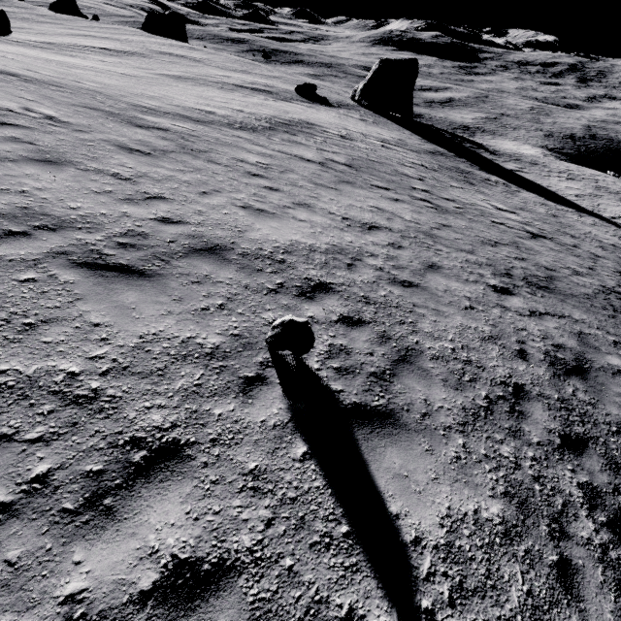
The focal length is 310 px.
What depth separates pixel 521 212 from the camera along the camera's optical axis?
18250mm

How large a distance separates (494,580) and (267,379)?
10.6 feet

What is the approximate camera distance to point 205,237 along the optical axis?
6246mm

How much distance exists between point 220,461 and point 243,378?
108 cm

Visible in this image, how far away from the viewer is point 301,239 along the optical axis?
294 inches

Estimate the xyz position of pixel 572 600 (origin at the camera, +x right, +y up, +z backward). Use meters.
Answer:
(2.78, -3.07, -3.29)

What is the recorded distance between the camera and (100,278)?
14.7ft

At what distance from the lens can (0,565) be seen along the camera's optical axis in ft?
7.15

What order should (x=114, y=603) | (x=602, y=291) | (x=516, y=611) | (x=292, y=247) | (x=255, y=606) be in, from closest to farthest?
(x=114, y=603) < (x=255, y=606) < (x=516, y=611) < (x=292, y=247) < (x=602, y=291)

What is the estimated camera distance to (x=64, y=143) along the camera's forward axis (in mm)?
7512

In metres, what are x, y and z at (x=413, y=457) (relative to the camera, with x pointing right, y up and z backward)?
(1.33, -1.89, -3.99)

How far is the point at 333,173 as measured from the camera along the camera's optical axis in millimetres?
12898

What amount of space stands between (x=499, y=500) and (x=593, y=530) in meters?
1.38

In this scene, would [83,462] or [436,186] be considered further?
[436,186]

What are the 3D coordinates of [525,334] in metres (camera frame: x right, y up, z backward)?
(5.08, -0.56, -7.34)

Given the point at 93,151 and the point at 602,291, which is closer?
the point at 93,151

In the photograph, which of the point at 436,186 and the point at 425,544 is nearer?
the point at 425,544

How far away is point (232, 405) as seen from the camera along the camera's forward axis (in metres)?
3.71

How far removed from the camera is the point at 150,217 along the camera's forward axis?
6.17m

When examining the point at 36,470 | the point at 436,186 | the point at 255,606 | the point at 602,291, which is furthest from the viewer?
the point at 436,186

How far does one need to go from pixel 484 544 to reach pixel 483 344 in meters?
3.95

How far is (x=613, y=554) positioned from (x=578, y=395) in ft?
10.2

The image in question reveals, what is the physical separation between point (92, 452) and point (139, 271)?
2890 millimetres
